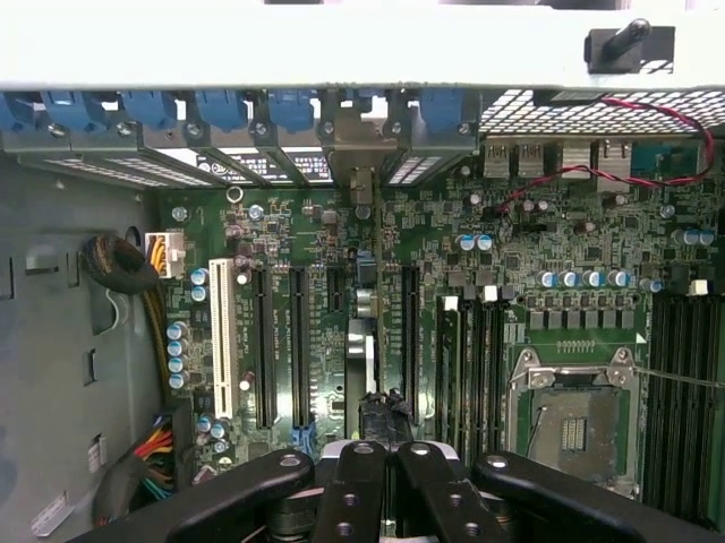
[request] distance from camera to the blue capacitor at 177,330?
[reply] 0.241 metres
